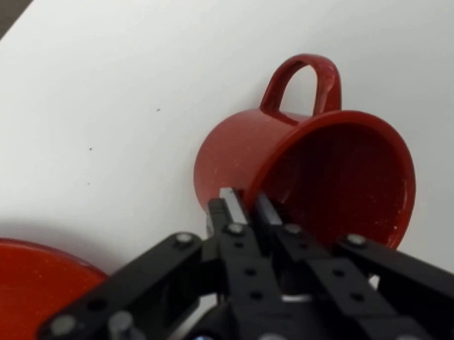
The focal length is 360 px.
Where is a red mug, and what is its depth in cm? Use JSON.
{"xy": [332, 170], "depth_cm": 21.8}
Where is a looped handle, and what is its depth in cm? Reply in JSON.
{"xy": [329, 88], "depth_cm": 17.3}
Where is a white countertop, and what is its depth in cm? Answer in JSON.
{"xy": [55, 160], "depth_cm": 25.3}
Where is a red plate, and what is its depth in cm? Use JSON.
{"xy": [6, 288], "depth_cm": 25.5}
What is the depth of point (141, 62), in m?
0.245
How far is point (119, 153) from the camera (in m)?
0.255
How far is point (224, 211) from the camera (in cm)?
15.3
